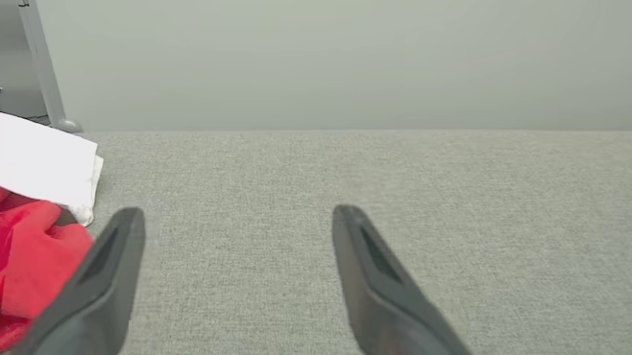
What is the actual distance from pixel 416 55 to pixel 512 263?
386 mm

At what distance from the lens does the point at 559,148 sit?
0.429m

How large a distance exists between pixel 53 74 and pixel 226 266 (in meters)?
0.491

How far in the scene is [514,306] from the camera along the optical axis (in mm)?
273

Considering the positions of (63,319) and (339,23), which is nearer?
(63,319)

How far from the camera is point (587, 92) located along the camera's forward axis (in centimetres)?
67.5

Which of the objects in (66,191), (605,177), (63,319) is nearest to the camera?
(63,319)

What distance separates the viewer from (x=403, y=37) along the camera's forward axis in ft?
2.016

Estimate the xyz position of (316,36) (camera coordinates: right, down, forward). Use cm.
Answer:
(-0.1, -17.6, 60.5)

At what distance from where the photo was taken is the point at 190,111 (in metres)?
0.648

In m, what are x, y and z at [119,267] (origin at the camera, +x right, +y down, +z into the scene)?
(-0.037, 0.017, 0.083)

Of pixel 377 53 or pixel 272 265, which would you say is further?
pixel 377 53

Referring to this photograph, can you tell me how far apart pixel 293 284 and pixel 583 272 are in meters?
0.168

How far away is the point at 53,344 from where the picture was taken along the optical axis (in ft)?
0.217

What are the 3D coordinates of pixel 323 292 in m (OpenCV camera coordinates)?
(0.004, 0.065, 0.267)

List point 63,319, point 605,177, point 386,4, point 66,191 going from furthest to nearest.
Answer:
point 386,4, point 605,177, point 66,191, point 63,319

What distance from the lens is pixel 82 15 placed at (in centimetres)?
56.2

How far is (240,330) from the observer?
241mm

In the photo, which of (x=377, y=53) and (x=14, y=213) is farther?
(x=377, y=53)

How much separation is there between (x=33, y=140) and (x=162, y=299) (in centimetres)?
15.0

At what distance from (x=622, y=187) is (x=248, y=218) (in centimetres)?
27.2

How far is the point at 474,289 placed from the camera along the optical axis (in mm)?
281

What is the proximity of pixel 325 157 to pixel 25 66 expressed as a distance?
4.294 ft
